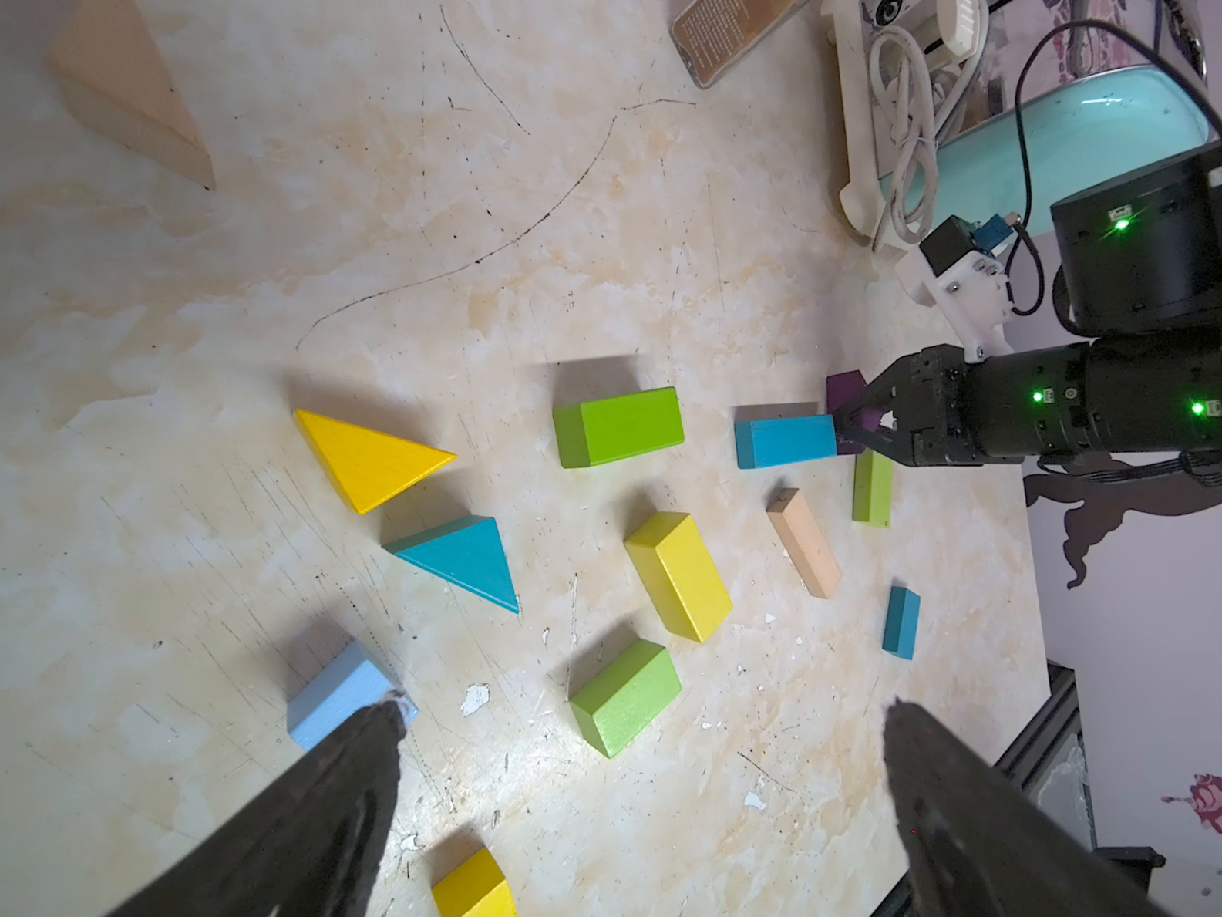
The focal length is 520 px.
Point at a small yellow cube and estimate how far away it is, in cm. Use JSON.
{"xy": [664, 547], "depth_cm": 26.5}
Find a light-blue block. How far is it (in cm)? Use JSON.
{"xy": [351, 682], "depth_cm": 18.0}
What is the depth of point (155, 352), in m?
0.179
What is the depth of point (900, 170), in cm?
35.8
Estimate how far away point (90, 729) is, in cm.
16.4
